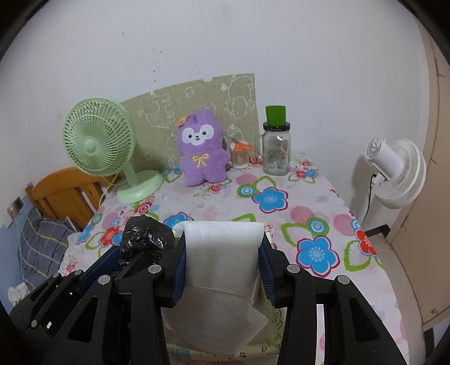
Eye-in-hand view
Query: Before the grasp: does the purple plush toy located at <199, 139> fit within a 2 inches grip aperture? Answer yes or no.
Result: No.
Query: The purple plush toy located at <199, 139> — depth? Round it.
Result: 17 inches.
